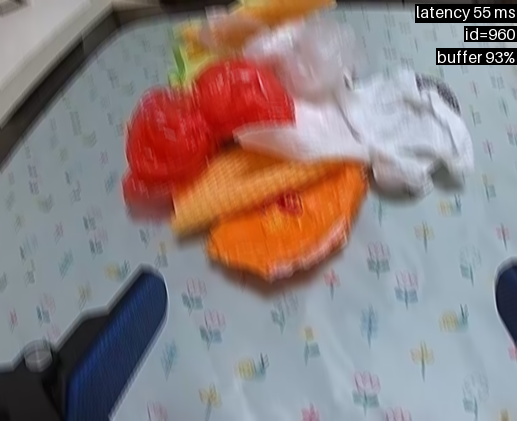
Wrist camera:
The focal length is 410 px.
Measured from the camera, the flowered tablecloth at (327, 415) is 22.3 cm away.
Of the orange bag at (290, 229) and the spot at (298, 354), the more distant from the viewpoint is the orange bag at (290, 229).
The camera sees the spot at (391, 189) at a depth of 32.1 cm.
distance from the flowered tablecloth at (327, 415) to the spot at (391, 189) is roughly 18.7 cm
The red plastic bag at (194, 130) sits 30.1 cm from the camera.
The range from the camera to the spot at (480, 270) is 25.9 cm.
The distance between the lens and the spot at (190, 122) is 30.0 cm.
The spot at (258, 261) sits 26.3 cm from the camera.
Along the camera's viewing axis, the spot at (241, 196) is 29.5 cm out.
